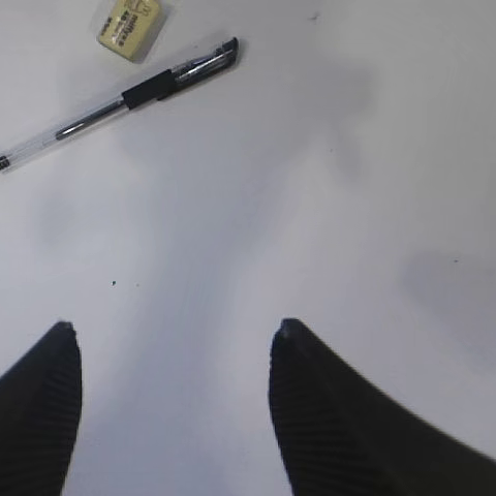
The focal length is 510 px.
### Needed: the hand-frame displacement taking the fingertips to the pen located at (x=193, y=71). Answer in a sentence.
The fingertips need to go 2 cm to the right, 4 cm up and 18 cm forward.

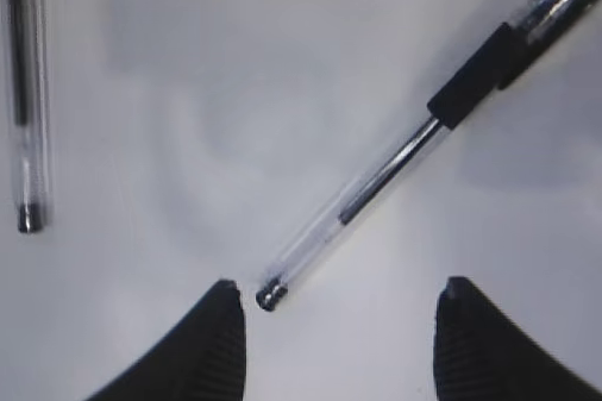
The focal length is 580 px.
### Needed: the hand-frame displacement taking the fingertips to the pen located at (x=24, y=33). Answer in a sentence.
The fingertips need to go 10 cm to the left, 3 cm up and 10 cm forward.

